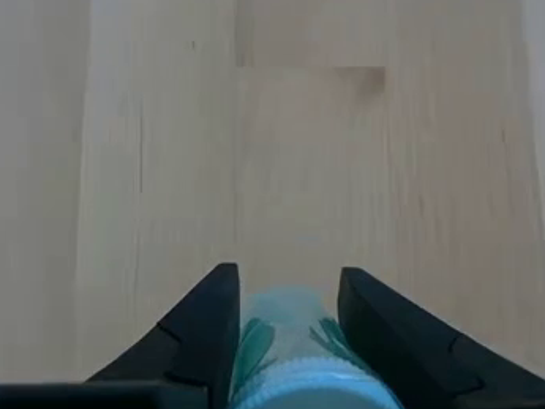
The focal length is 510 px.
what depth is the spot at [68, 60] at
about 15.9 cm
what depth is the spot at [101, 341] at
about 14.6 cm
what depth is the spot at [138, 225] at
about 15.2 cm
what depth is the spot at [531, 98] at
about 16.7 cm
what depth is the spot at [269, 387] at
about 6.1 cm
what depth is the spot at [30, 346] at
about 14.4 cm
